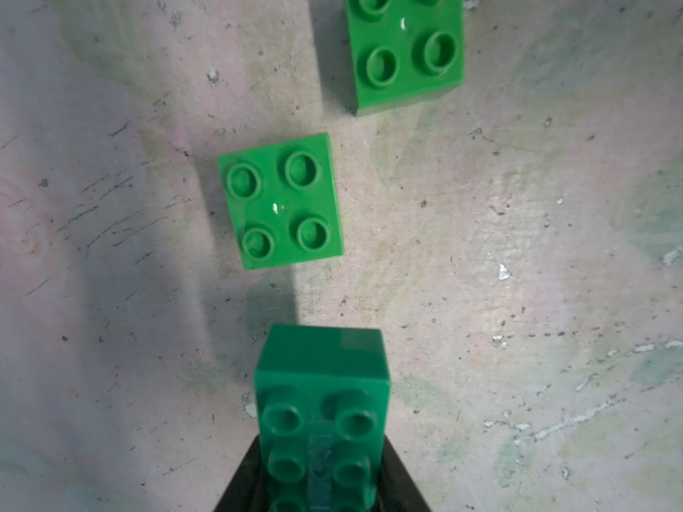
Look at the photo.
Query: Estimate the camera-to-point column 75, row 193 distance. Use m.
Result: 0.114 meters
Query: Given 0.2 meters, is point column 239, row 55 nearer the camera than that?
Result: Yes
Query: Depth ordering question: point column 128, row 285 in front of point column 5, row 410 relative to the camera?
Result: Yes
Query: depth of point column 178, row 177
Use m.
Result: 0.112 meters
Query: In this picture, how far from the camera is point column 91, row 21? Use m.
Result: 0.098 meters
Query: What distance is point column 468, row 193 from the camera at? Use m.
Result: 0.115 meters
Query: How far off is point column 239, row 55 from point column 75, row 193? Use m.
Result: 0.086 meters
